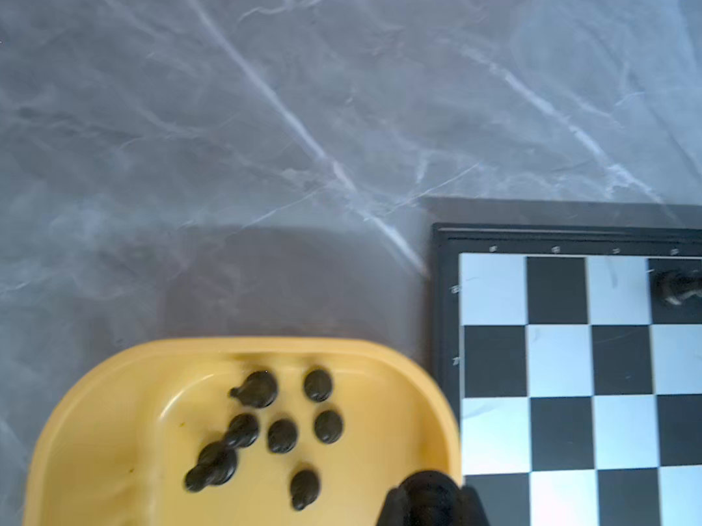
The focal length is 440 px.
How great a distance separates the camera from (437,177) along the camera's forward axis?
258 millimetres

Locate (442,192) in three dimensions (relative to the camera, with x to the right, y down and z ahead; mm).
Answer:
(56, -39, 256)

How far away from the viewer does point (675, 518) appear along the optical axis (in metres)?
0.204

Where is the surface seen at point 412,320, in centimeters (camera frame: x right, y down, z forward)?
(3.6, 3.1, 24.9)

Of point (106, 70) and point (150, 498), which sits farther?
point (106, 70)

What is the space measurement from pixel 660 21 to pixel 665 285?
173 mm

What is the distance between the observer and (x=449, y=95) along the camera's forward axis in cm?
26.3

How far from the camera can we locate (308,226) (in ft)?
0.854

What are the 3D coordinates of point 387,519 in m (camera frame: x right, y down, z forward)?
(0.007, 0.045, 0.083)

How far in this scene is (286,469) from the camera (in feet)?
0.796

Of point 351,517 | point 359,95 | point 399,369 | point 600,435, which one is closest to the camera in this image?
point 399,369

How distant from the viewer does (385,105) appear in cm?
26.5

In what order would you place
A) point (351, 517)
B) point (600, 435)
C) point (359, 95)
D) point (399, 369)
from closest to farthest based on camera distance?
1. point (399, 369)
2. point (600, 435)
3. point (351, 517)
4. point (359, 95)

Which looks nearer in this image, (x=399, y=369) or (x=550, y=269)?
(x=399, y=369)

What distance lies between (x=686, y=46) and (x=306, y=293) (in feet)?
0.948

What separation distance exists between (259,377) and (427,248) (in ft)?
0.367

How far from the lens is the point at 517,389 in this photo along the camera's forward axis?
0.220 m

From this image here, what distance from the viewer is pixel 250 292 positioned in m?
0.258

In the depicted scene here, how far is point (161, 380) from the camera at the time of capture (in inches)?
9.49

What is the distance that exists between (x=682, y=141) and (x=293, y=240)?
251 millimetres

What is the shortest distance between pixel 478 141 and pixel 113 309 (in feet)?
0.728

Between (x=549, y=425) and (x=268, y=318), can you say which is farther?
(x=268, y=318)

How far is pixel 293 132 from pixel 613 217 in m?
0.199
